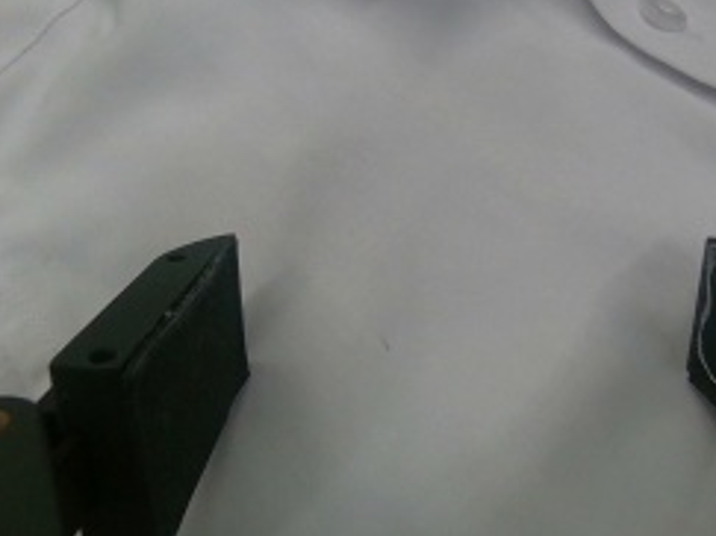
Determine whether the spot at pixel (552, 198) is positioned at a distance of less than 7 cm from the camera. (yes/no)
No
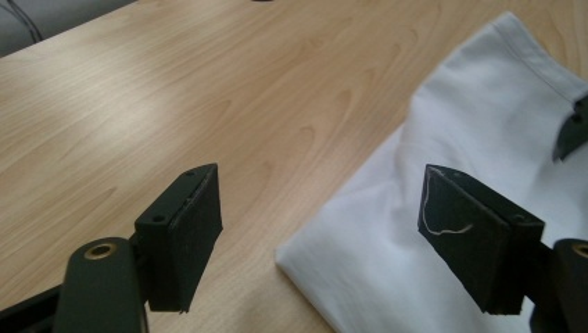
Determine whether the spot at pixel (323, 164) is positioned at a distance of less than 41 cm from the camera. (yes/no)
Yes
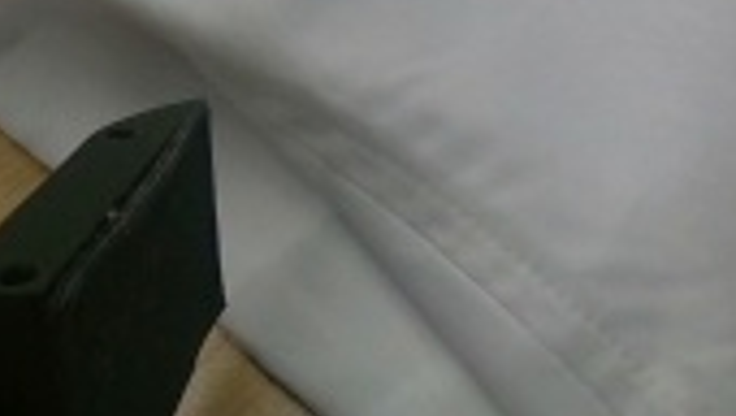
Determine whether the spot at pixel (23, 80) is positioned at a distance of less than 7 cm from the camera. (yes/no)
No
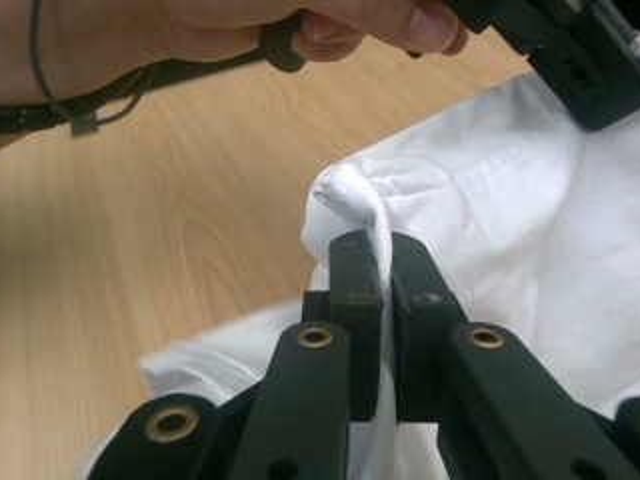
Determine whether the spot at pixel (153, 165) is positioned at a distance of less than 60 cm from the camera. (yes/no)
Yes
